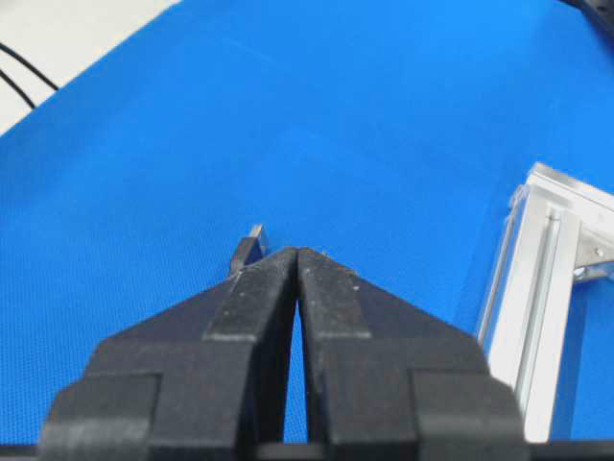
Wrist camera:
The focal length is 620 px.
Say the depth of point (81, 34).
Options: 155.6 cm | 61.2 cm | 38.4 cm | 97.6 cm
38.4 cm

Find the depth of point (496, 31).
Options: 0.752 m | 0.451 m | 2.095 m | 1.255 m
0.451 m

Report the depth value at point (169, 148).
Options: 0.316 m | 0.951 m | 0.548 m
0.316 m

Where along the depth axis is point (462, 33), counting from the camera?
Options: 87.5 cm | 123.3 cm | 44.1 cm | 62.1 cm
44.1 cm

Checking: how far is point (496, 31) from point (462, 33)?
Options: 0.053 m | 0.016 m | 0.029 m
0.029 m

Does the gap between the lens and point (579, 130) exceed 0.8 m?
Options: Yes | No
No

